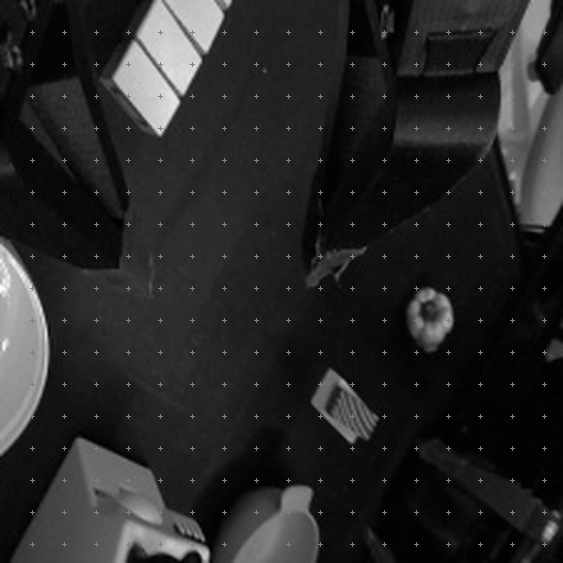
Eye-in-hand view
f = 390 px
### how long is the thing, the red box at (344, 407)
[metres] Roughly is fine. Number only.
0.08

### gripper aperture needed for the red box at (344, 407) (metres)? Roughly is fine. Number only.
0.04

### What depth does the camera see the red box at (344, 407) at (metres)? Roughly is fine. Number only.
0.42

